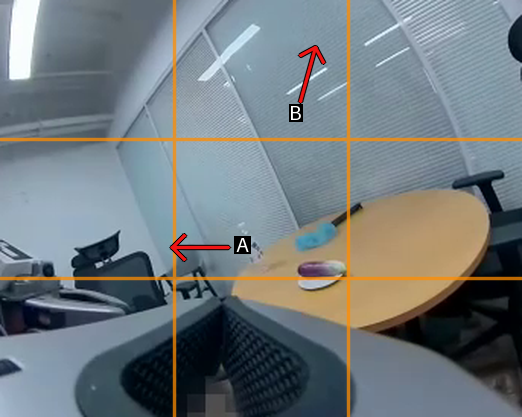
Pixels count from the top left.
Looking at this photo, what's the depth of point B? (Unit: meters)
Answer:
1.15 m
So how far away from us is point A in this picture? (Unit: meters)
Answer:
2.61 m
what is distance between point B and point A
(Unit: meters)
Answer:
2.45 m
